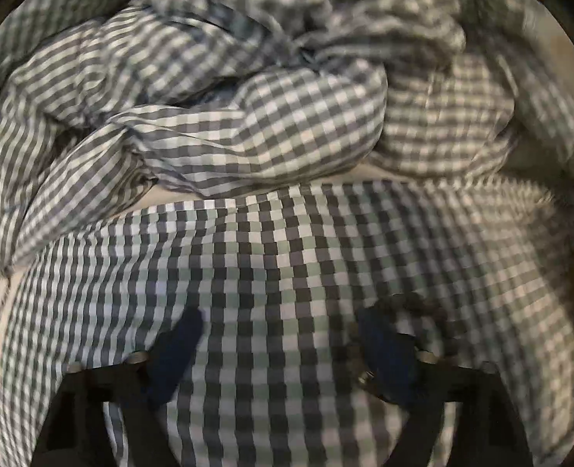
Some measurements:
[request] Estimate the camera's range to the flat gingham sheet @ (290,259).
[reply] 16.8 cm
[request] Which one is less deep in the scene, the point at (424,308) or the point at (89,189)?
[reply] the point at (424,308)
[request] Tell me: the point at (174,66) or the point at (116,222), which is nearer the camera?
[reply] the point at (174,66)
